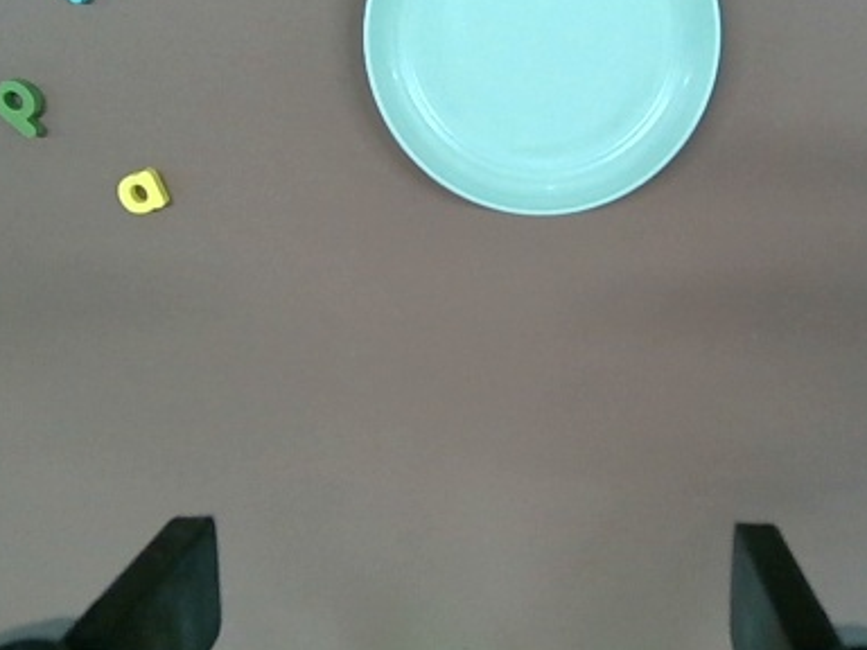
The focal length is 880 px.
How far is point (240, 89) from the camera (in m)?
0.517
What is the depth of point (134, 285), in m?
0.554
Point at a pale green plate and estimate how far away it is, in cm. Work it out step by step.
Position in the image: (543, 34)
Opposite edges: (364, 34), (721, 34)
Span in the image = 721 - 364 = 357 px
Actual span ≈ 19.9 cm
Depth = focal length · actual span / span in the image = 880 · 19.9 / 357 = 49.1 cm
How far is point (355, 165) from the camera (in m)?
0.533
